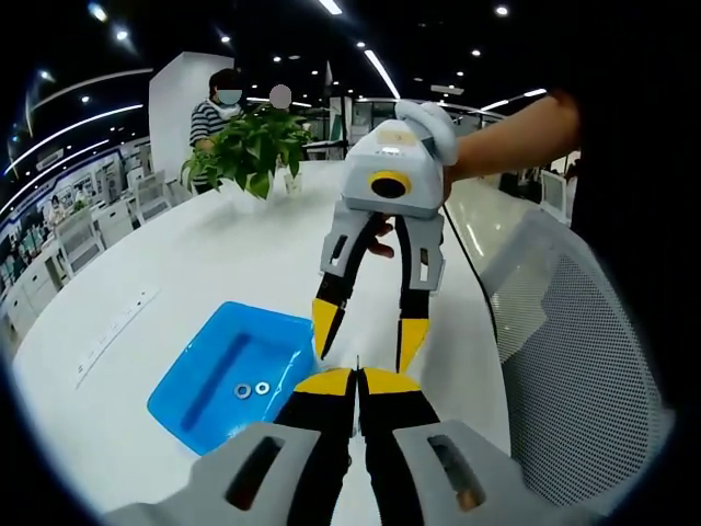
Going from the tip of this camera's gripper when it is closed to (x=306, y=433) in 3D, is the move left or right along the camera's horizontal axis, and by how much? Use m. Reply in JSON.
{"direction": "left", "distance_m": 0.018}

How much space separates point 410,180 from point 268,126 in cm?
58.3

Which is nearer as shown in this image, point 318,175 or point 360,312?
point 360,312

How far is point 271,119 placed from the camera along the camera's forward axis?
21.19 inches

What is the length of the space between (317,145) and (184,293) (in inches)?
67.92

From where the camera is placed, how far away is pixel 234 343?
246 mm

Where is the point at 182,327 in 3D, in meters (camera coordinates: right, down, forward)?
(-0.258, 0.094, 0.265)

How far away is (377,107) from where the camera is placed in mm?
5109

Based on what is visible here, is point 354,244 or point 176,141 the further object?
point 176,141

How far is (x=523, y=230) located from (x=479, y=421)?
0.973ft

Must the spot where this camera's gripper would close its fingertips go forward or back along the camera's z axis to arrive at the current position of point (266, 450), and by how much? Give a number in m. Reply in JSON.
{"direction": "back", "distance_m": 0.070}

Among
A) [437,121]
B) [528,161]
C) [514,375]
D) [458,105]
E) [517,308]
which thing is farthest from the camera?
[458,105]

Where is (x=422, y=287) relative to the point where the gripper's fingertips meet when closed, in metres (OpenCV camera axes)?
(0.048, -0.040, 0.056)

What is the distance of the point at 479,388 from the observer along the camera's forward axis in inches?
7.81

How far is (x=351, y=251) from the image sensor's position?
0.610 ft

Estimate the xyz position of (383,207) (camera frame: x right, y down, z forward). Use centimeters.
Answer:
(2.2, -4.3, 17.4)

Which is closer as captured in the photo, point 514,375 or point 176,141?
point 514,375

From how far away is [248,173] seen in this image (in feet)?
1.763

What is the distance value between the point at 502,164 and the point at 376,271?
26.0 cm

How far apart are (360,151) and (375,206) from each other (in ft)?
0.173

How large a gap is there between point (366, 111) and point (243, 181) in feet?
19.862

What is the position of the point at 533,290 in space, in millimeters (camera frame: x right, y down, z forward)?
(283, 43, 285)

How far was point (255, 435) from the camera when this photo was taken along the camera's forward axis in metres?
0.049

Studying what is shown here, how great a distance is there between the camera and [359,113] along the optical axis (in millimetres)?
5253

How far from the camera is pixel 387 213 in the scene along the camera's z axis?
0.184 metres

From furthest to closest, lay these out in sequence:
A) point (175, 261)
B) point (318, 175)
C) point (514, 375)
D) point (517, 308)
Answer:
point (318, 175) > point (175, 261) > point (517, 308) > point (514, 375)

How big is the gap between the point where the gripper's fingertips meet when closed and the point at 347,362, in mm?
136
